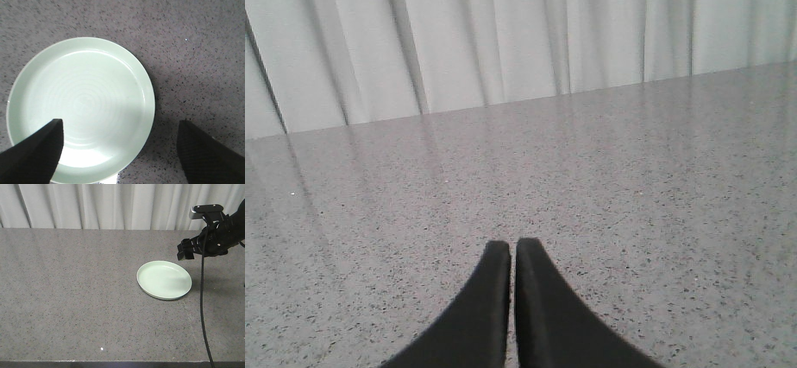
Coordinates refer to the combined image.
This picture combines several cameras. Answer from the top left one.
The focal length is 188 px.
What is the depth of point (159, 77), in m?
0.274
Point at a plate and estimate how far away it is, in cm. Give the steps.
Pixel: (80, 107)
Edge pixels: (25, 66), (138, 153)
Apparent span = √((138 − 25)² + (153 − 66)²) = 143 px
True span ≈ 19.3 cm
Depth = focal length × true span ÷ apparent span = 188 × 19.3 ÷ 143 = 25.4 cm
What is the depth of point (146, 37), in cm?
29.0
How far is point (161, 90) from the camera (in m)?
0.271
